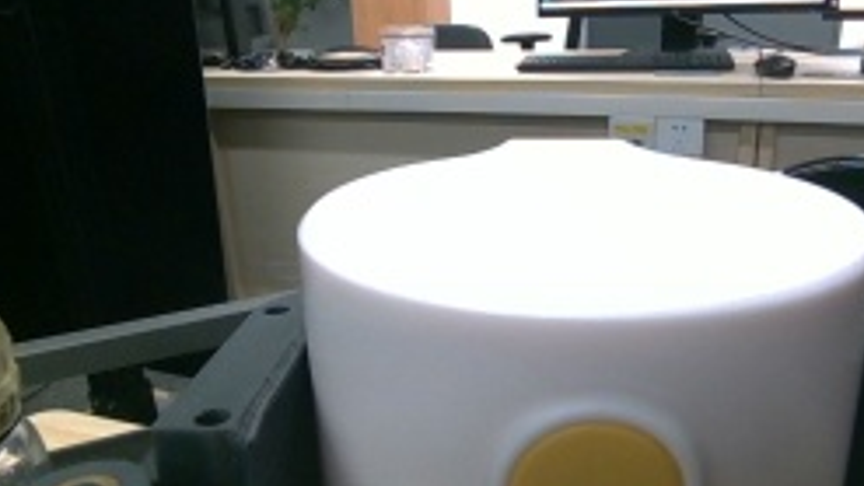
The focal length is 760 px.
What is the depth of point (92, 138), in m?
1.404
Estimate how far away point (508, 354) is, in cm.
6.3
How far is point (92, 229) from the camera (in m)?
1.441
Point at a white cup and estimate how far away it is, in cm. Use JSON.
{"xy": [589, 302], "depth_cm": 6.2}
